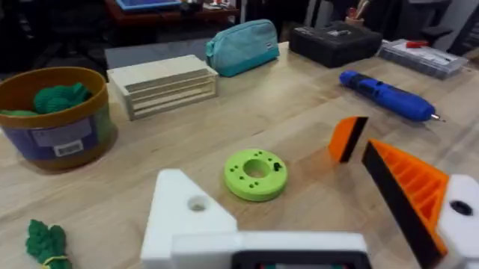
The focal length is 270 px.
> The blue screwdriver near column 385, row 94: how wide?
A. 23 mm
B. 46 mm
B
